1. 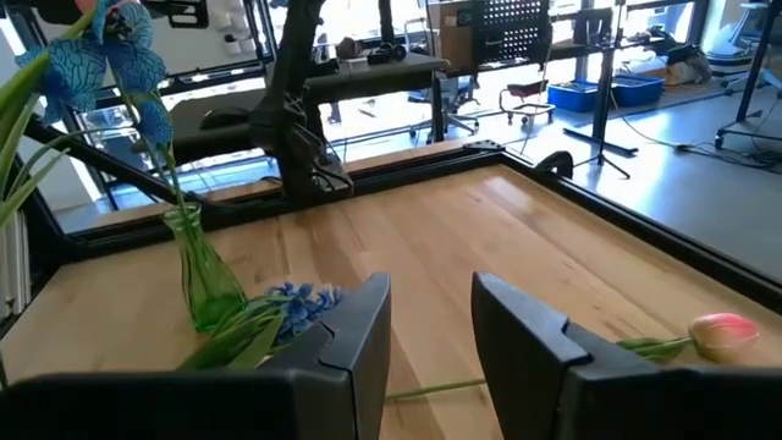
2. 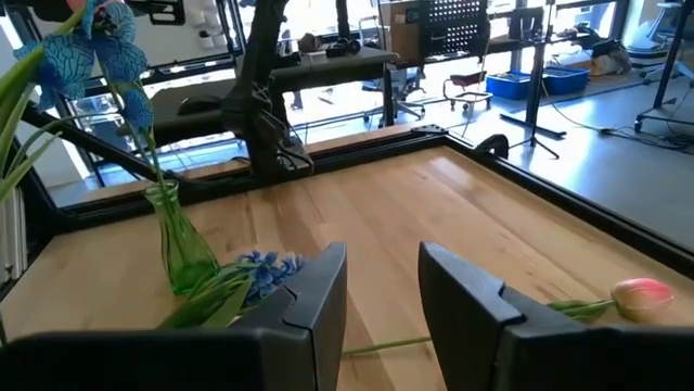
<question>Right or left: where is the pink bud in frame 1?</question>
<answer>right</answer>
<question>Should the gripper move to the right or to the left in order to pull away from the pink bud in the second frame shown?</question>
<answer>left</answer>
